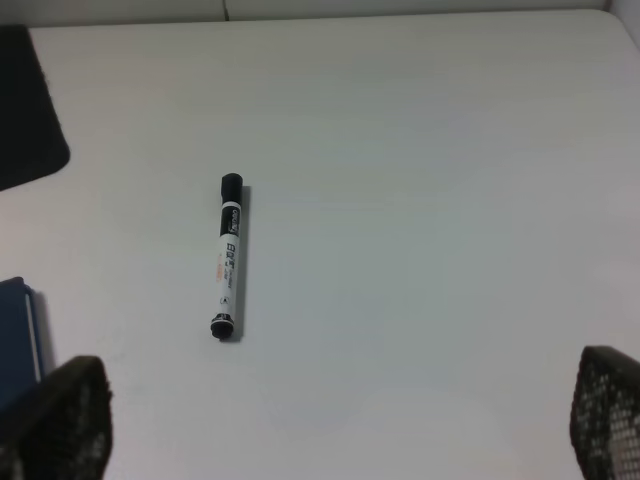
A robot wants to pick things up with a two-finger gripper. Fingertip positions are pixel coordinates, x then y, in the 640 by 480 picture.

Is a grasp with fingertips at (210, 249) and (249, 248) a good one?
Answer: Yes

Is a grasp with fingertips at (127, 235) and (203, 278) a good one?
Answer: No

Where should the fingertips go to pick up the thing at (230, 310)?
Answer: [[205, 256], [253, 254]]

